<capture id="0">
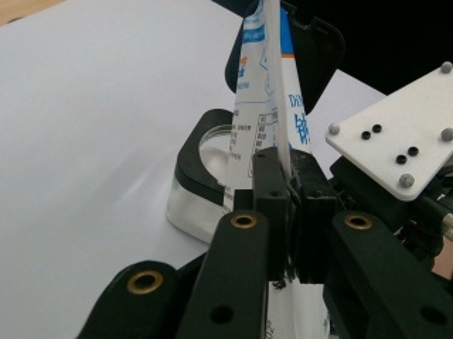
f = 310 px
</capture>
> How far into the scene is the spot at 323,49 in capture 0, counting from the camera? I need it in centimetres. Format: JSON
{"estimate_cm": 20.7}
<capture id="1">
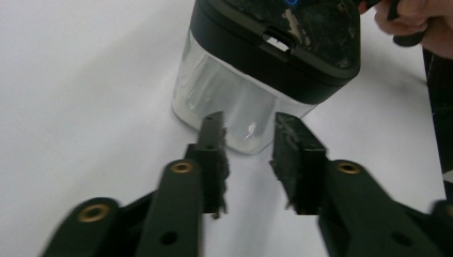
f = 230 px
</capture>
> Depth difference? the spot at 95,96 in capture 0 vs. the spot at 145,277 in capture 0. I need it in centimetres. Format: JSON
{"estimate_cm": 26.2}
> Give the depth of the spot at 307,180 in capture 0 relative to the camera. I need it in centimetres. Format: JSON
{"estimate_cm": 8.6}
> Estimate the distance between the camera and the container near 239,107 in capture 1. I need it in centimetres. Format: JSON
{"estimate_cm": 11.8}
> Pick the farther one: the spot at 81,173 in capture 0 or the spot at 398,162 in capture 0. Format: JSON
{"estimate": "spot at 81,173 in capture 0"}
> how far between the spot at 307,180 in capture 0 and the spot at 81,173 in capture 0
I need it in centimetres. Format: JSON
{"estimate_cm": 23.4}
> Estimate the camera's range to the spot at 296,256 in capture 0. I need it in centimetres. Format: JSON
{"estimate_cm": 8.3}
